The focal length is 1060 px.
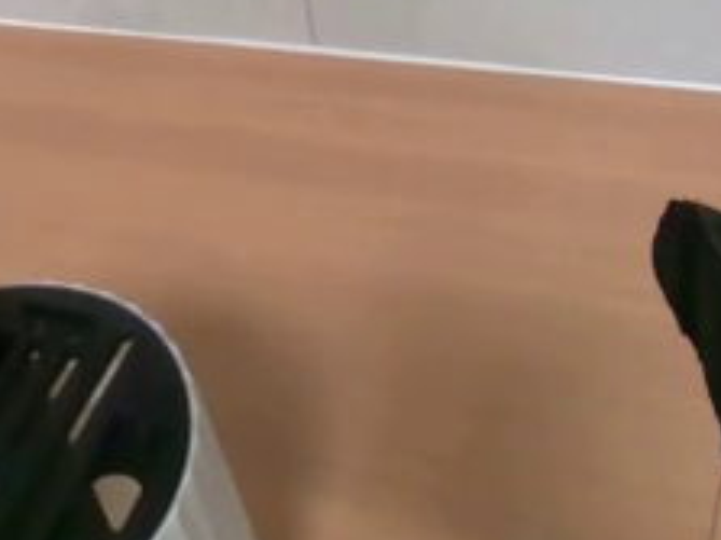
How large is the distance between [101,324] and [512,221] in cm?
38.2

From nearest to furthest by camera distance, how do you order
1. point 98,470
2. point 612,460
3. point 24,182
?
point 98,470
point 612,460
point 24,182

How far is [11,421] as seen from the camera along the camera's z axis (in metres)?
0.34

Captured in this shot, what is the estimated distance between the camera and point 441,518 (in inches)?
21.25

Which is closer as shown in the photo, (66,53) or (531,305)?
(531,305)

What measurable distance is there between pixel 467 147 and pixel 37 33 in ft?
1.31

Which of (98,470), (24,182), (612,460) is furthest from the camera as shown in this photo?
(24,182)

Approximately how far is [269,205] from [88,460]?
412 millimetres

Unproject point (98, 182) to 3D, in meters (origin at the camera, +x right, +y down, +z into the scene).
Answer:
(-0.197, -0.065, 0.767)

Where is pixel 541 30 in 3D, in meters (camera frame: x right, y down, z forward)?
(0.117, -0.161, 0.732)

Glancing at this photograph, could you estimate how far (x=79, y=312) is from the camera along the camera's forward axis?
0.36 m

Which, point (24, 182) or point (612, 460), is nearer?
point (612, 460)

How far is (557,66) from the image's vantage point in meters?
0.74

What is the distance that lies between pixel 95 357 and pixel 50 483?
0.159 feet

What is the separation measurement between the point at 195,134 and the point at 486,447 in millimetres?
343

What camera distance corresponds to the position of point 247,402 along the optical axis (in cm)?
60.3

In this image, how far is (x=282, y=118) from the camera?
77.3 centimetres

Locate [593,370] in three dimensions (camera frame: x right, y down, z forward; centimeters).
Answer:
(12.3, 5.5, 60.3)

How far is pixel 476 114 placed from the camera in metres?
0.75

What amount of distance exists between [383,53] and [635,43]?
0.18 metres

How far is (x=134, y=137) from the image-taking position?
2.596ft

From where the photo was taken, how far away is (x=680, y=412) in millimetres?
580
